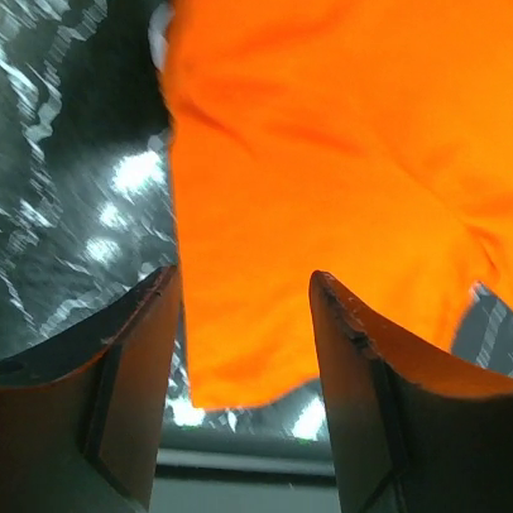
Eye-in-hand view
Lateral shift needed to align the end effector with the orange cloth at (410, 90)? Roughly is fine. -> Right by 0.07 meters
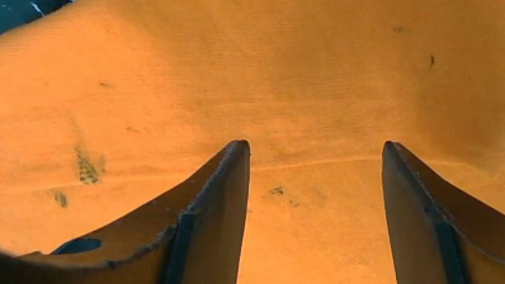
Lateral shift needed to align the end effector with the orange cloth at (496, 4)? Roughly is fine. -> Right by 0.05 meters
